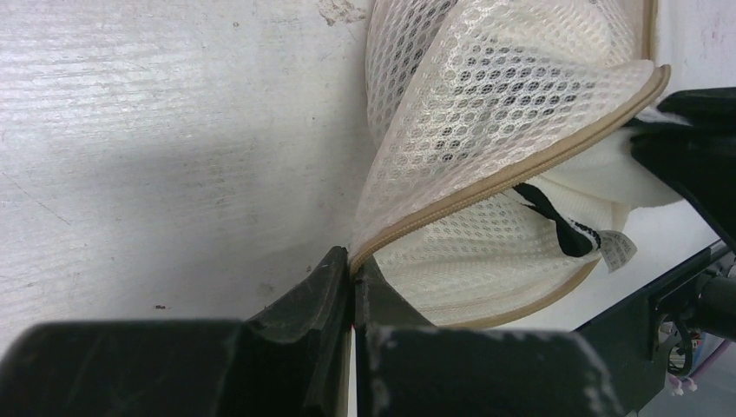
**Going by depth from the camera, is point column 232, row 94 the nearer one relative to point column 331, row 168?
[A] Yes
[B] No**
[A]

**Tell me the distance from the camera to point column 731, row 124.
[A] 111.4 cm
[B] 13.4 cm
[C] 27.1 cm
[D] 54.9 cm**
[B]

**depth of point column 84, row 151
[A] 20.7 cm
[B] 35.2 cm
[C] 7.1 cm
[D] 12.1 cm**
[D]

**What depth would a depth sensor at the camera report for point column 297, row 86?
[A] 15.3 cm
[B] 47.1 cm
[C] 8.7 cm
[D] 26.8 cm**
[A]

**Based on this photo, what's the distance between point column 731, row 124 and point column 331, row 168?
[A] 10.3 cm
[B] 22.1 cm
[C] 32.4 cm
[D] 15.1 cm**
[D]

**Find out if point column 89, row 393 is farther than 4.5 cm from the camera
[A] No
[B] Yes**
[A]

**Quick one: depth of point column 695, row 112?
[A] 14.0 cm
[B] 6.4 cm**
[A]

